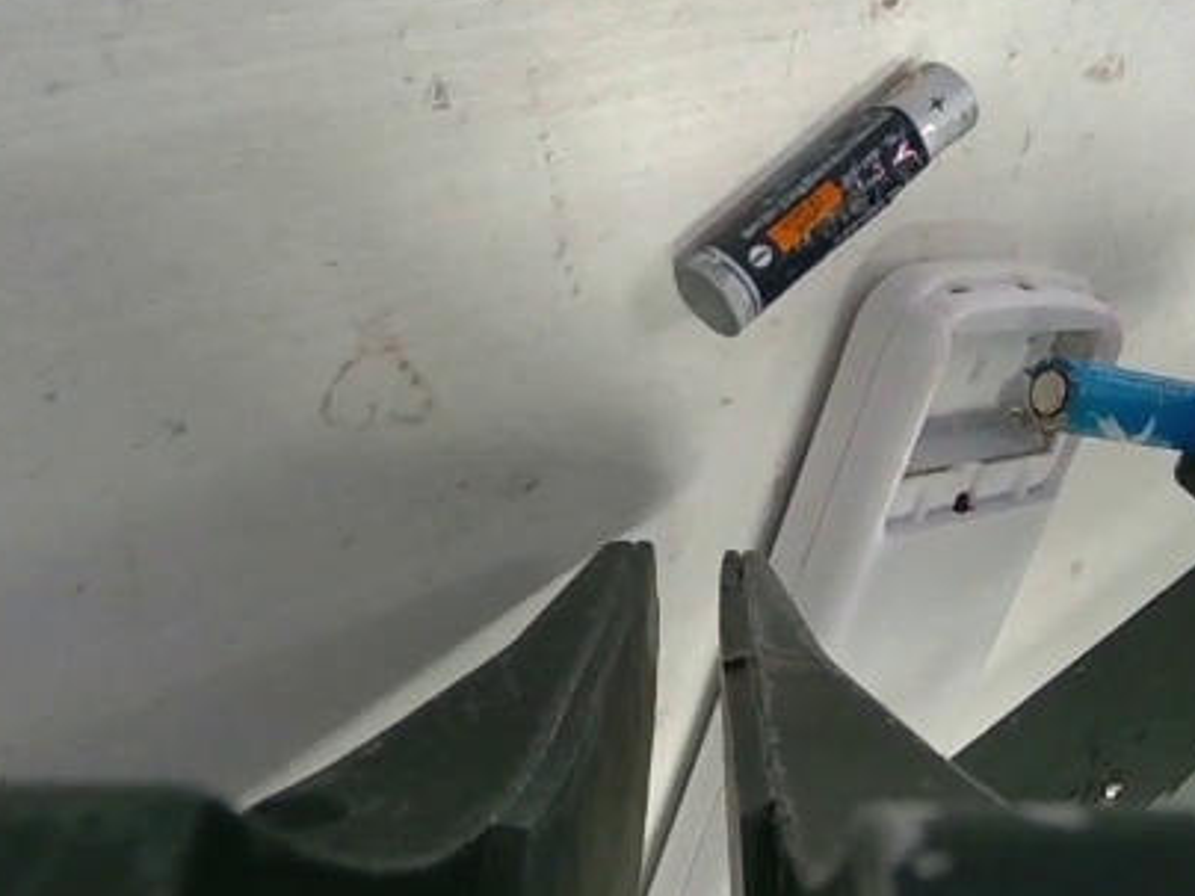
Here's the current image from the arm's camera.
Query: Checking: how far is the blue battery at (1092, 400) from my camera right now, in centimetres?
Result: 17.7 cm.
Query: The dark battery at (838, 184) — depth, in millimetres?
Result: 144 mm.
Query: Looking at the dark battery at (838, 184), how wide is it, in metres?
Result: 0.011 m.
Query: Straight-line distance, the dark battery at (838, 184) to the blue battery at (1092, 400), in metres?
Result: 0.055 m.
